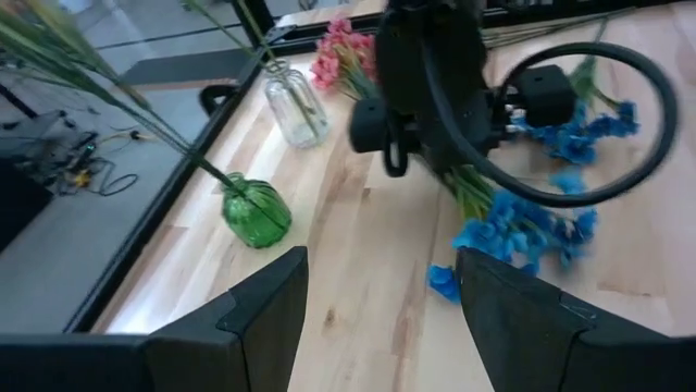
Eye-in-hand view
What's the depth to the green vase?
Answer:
The distance between the lens and the green vase is 0.369 m.
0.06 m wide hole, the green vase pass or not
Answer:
no
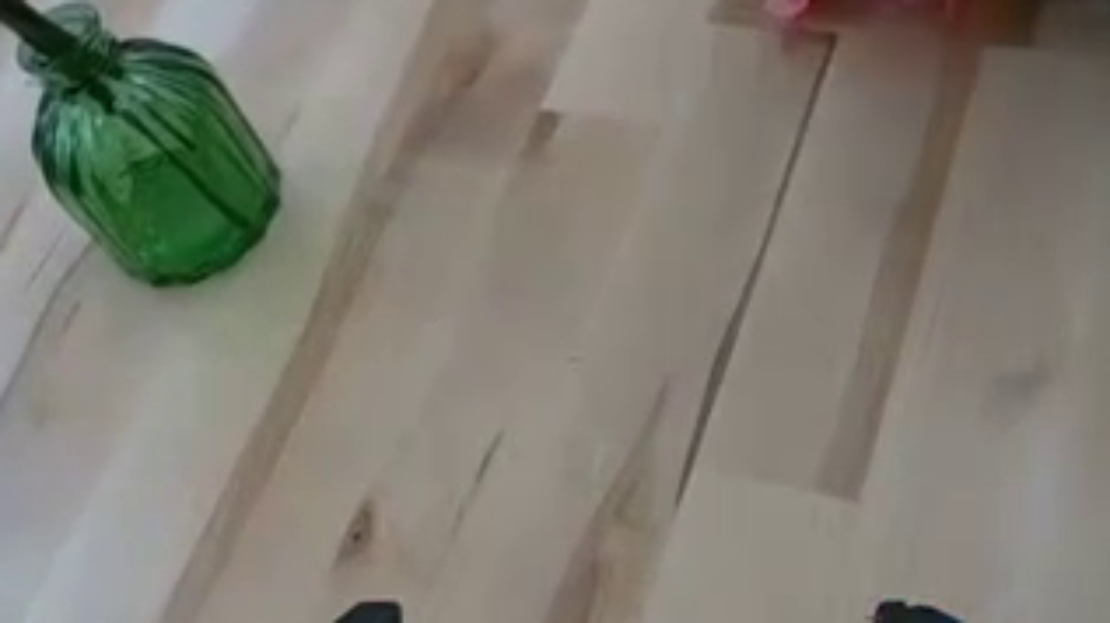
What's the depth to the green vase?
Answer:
The distance between the lens and the green vase is 0.340 m.
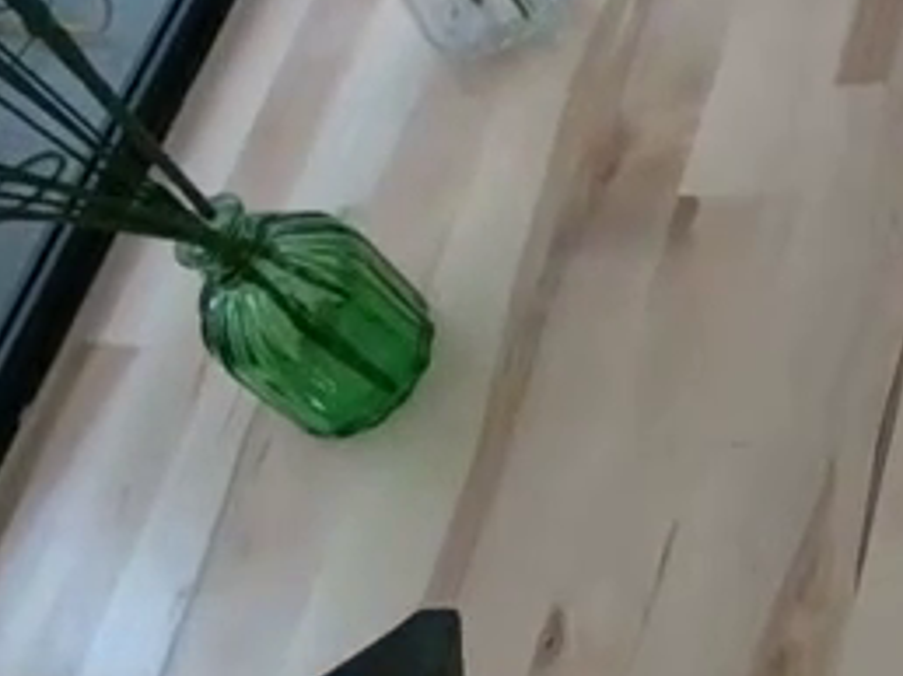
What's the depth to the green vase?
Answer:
The distance between the lens and the green vase is 0.362 m.
